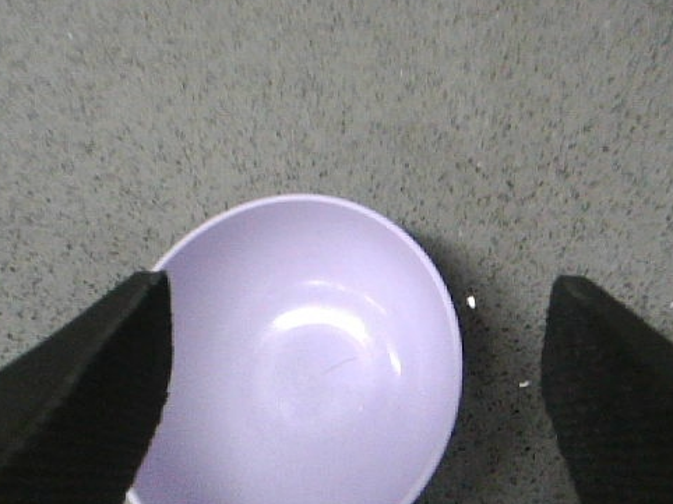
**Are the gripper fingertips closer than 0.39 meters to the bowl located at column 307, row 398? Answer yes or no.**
Yes

